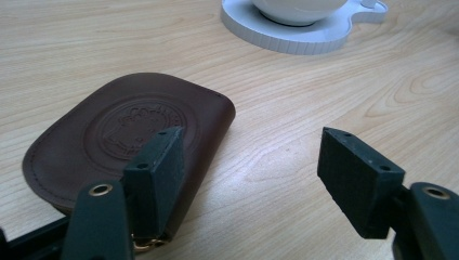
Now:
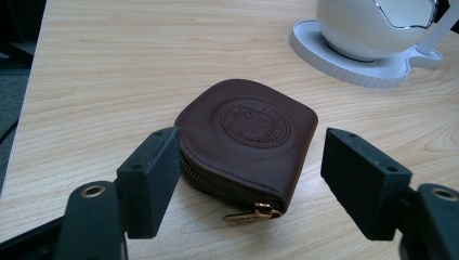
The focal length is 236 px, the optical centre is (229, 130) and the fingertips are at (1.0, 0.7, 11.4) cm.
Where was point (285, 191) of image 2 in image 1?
[172, 211]
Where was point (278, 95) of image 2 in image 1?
[183, 85]
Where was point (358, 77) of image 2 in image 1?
[294, 45]
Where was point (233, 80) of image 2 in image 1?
[129, 76]
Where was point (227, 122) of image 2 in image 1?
[105, 135]
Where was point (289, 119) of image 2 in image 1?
[188, 114]
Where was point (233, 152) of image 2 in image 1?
[104, 173]
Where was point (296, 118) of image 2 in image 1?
[198, 111]
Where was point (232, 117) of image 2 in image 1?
[113, 126]
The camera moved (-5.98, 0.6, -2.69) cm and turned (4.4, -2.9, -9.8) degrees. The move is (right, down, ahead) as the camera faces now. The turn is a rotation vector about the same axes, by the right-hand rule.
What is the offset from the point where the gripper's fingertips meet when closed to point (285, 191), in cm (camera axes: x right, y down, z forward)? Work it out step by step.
Match in image 1: (172, 211)
Lens distortion: small
Without the rotation = (172, 211) rotated by (-4.4, 2.9, 9.8) degrees = (168, 220)
Disparity in x = 168 - 285 = -117 px
Pixels from centre = 168 - 229 = -61 px
Depth = (focal length * move right - pixels from centre * move ahead) / disparity = (236 * (-5.98) - (-61) * (-2.69)) / (-117) = (-1411.28 - 164.09) / (-117) = -1575.37 / (-117) = 13.5 cm
Right of the camera = (x - centre x) * depth / focal length = (285 - 229) * 13.5 / 236 = 3.2 cm
Down from the camera = (y - centre y) * depth / focal length = (191 - 130) * 13.5 / 236 = 3.5 cm
From the fingertips = (right, down, depth) - fingertips = (3.2, 3.5, 13.5) - (1.0, 0.7, 11.4) = (2.2, 2.8, 2.1) cm
Between the fingers? no
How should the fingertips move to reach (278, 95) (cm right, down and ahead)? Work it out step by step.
Match in image 1: (183, 85)
Lens distortion: small
Without the rotation = (183, 85) rotated by (-4.4, 2.9, 9.8) degrees = (202, 98)
Disparity in x = 202 - 278 = -76 px
Pixels from centre = 202 - 229 = -27 px
Depth = (focal length * move right - pixels from centre * move ahead) / disparity = (236 * (-5.98) - (-27) * (-2.69)) / (-76) = (-1411.28 - 72.63) / (-76) = -1483.91 / (-76) = 19.5 cm
Right of the camera = (x - centre x) * depth / focal length = (278 - 229) * 19.5 / 236 = 4.0 cm
Down from the camera = (y - centre y) * depth / focal length = (95 - 130) * 19.5 / 236 = -2.9 cm
From the fingertips = (right, down, depth) - fingertips = (4.0, -2.9, 19.5) - (1.0, 0.7, 11.4) = (3.0, -3.6, 8.1) cm
Between the fingers? no
